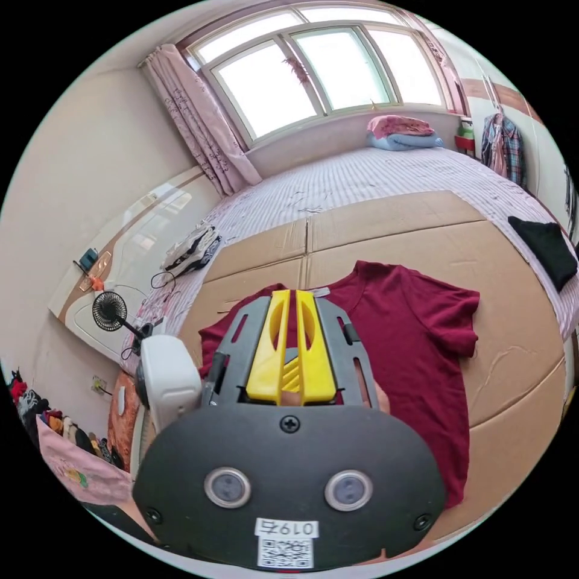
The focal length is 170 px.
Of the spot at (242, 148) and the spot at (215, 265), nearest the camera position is the spot at (215, 265).
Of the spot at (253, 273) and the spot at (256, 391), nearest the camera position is the spot at (256, 391).
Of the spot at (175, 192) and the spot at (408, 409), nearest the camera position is the spot at (408, 409).
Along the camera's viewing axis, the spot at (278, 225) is 876 millimetres out.
